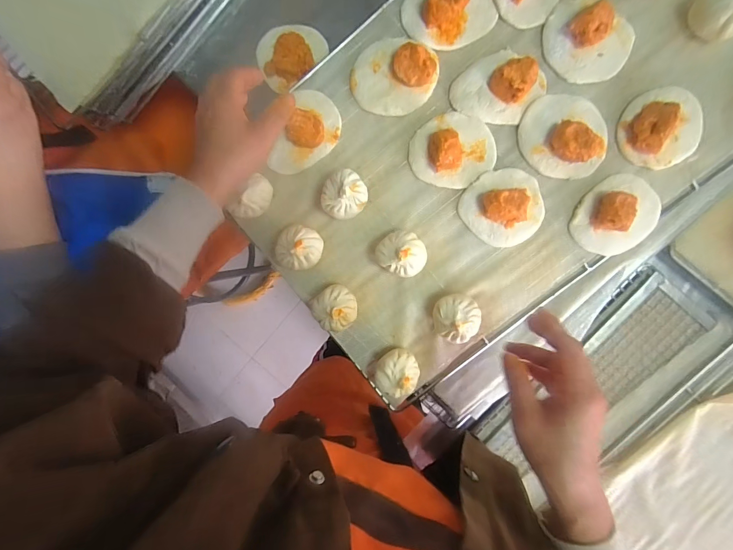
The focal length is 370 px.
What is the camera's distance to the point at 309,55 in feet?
1.550

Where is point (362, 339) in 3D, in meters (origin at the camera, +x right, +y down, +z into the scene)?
(-0.006, 0.082, 0.468)

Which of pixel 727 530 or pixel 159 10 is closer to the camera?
pixel 159 10

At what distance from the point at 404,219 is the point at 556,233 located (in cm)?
17.9

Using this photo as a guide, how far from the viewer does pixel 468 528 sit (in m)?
0.250

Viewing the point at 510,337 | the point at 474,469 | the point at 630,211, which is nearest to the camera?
the point at 474,469

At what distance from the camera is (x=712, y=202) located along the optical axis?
0.434 m

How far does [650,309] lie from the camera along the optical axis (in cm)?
46.4

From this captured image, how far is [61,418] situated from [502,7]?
0.524 meters

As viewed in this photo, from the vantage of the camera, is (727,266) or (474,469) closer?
(474,469)

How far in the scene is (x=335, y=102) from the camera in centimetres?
43.7

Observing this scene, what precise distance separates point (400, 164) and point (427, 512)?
13.79 inches

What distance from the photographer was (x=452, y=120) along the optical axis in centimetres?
42.5

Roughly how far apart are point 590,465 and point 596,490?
19mm

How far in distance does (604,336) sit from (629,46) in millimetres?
336

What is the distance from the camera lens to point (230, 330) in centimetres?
131.5

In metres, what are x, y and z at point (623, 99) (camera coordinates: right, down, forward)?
(0.287, -0.196, 0.412)

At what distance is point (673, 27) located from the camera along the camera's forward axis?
0.400m

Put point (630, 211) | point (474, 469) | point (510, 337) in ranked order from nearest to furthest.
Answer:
point (474, 469)
point (630, 211)
point (510, 337)

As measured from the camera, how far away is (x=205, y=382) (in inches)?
52.01

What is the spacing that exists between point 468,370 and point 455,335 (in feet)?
0.243

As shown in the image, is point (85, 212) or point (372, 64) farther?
point (85, 212)

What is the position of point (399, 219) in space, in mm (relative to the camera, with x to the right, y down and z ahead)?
(40, -67, 445)
